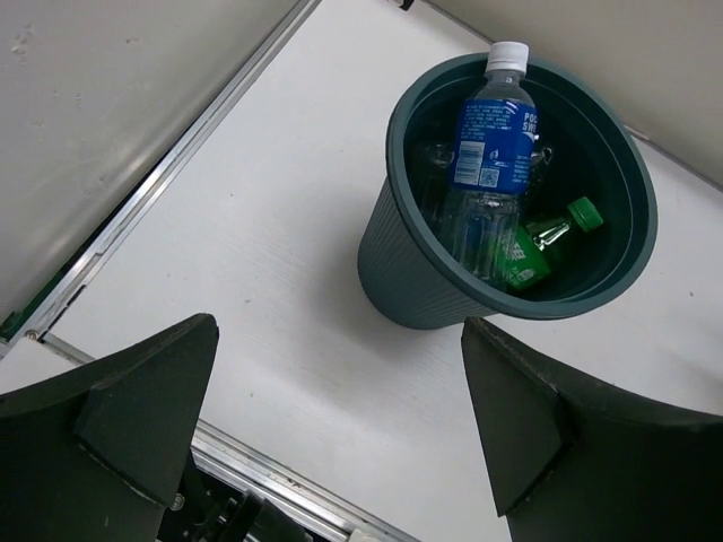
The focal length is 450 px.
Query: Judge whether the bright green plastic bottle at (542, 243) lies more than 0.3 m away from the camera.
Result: yes
